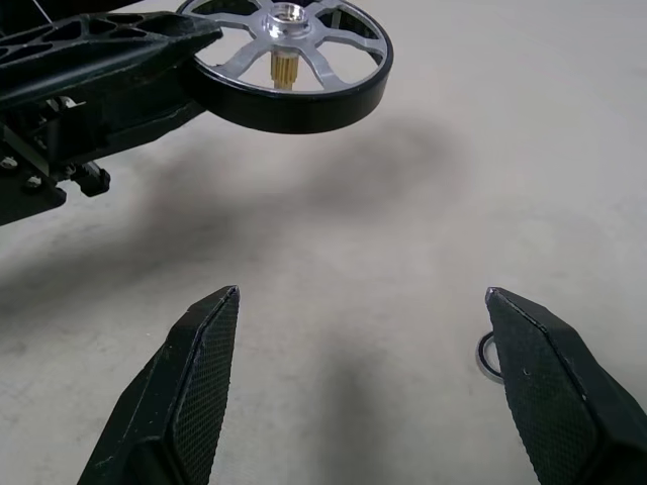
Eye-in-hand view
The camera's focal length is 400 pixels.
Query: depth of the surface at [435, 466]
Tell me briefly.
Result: The distance from the camera to the surface at [435, 466] is 0.112 m.
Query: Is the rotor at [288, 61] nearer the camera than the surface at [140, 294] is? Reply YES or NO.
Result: YES.
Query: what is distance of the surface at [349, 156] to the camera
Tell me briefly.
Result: The camera is separated from the surface at [349, 156] by 0.218 m.
